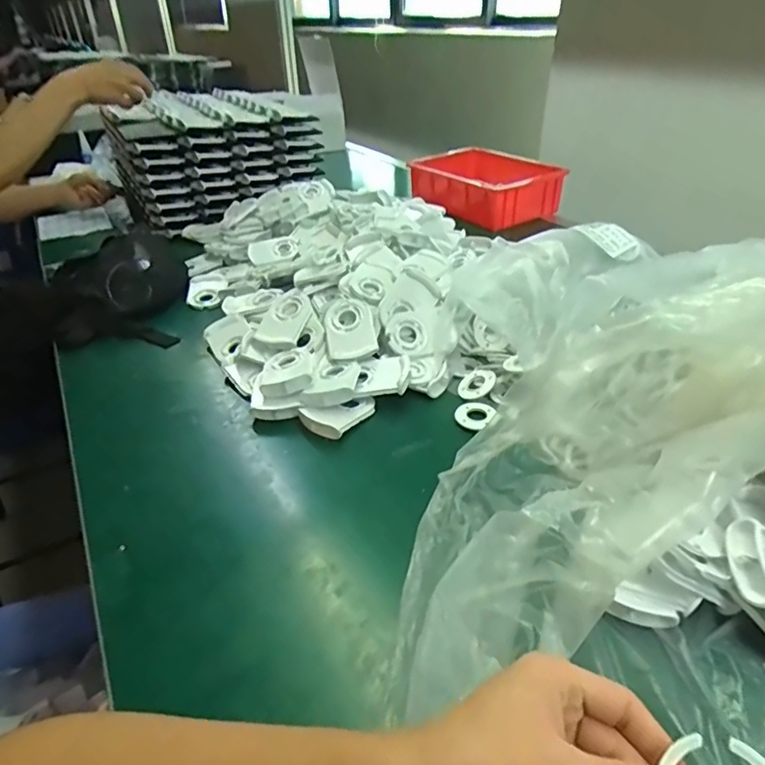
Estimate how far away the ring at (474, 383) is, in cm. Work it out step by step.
Edges: (458, 396), (494, 372)
Actual size ≈ 4.8 cm
Size in pixels = sqrt((494 - 458)^2 + (396 - 372)^2) = 43 px
Focal length ≈ 540 px
Distance from the camera = focal length * actual size / size in pixels = 540 * 4.8 / 43 = 60.3 cm
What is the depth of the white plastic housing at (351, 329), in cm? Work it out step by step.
Edges: (351, 297), (351, 361)
Actual size ≈ 7.6 cm
Size in pixels = 361 - 297 = 64 px
Distance from the camera = focal length * actual size / size in pixels = 540 * 7.6 / 64 = 64.1 cm
